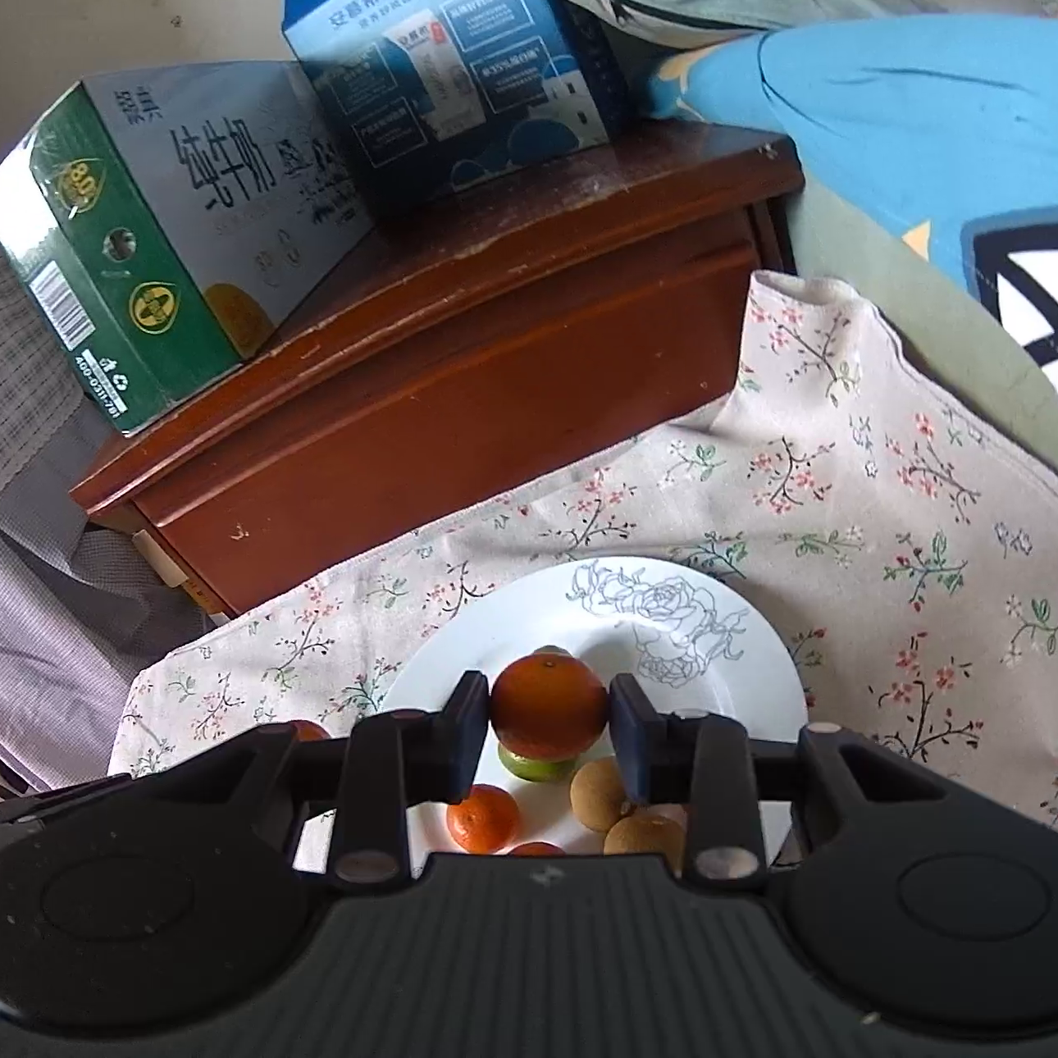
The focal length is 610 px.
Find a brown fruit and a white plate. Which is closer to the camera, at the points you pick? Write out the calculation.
Brown fruit: pixel (546, 704), depth ≈ 13.5 cm
White plate: pixel (665, 622), depth ≈ 27.6 cm
Compare the depths: 13.5 < 27.6
Answer: brown fruit
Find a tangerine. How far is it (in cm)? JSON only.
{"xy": [482, 823], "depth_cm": 21.9}
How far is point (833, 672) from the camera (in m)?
0.235
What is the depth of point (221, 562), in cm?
39.2
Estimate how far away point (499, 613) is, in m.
0.316
